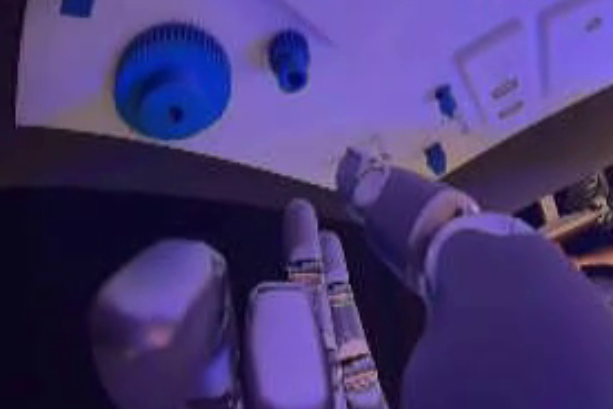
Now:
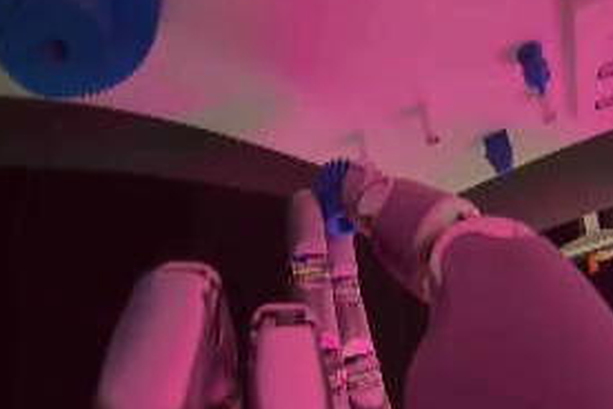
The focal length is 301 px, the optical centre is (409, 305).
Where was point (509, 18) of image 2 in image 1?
[423, 76]
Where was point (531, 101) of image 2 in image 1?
[446, 124]
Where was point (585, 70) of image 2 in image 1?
[483, 95]
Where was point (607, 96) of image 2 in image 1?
[507, 108]
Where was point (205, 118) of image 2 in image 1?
[233, 154]
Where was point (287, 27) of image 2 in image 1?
[290, 100]
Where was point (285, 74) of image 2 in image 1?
[287, 125]
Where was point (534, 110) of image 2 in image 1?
[452, 127]
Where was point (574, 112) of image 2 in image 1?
[485, 123]
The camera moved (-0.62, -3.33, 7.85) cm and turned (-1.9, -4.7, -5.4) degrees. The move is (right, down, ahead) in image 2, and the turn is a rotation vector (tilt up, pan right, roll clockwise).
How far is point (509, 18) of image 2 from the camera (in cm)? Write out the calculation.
Same point in image 1: (423, 76)
Lens distortion: too large to triangulate
Depth by eye ≈ 10.4 cm
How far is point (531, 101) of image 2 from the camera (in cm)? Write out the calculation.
Same point in image 1: (446, 124)
Lens distortion: too large to triangulate
Depth by eye ≈ 16.7 cm
